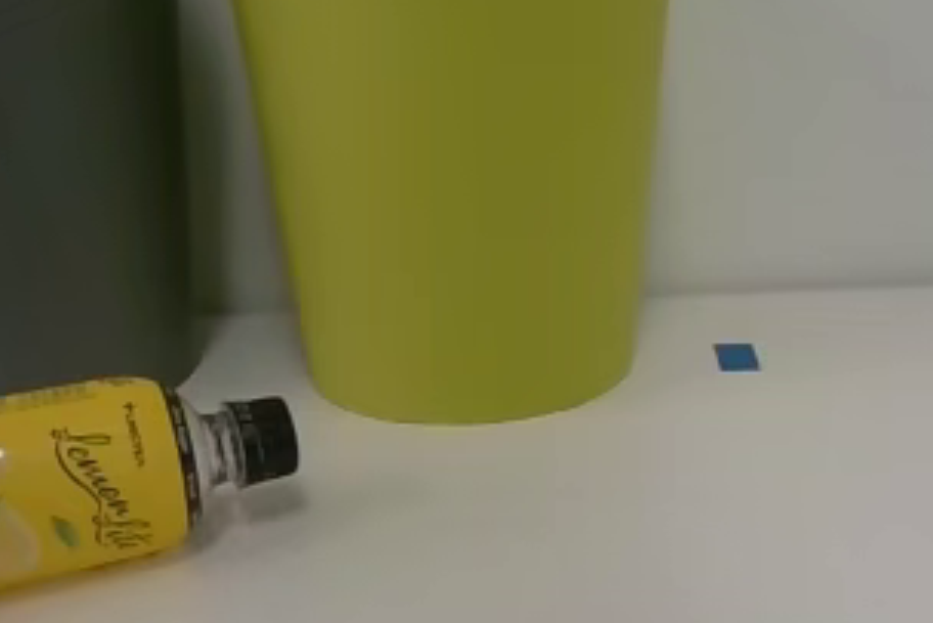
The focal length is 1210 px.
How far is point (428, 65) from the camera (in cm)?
44.9
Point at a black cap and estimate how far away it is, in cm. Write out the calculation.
Location: (271, 443)
Opposite edges: (257, 400), (274, 478)
Size in the image = √((274 - 257)² + (478 - 400)²) = 80 px
Actual size ≈ 3.0 cm
Depth = focal length · actual size / size in the image = 1210 · 3.0 / 80 = 45.4 cm
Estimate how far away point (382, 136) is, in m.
0.468
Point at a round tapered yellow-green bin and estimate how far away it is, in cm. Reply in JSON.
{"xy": [455, 108], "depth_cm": 45.7}
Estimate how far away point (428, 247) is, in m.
0.488
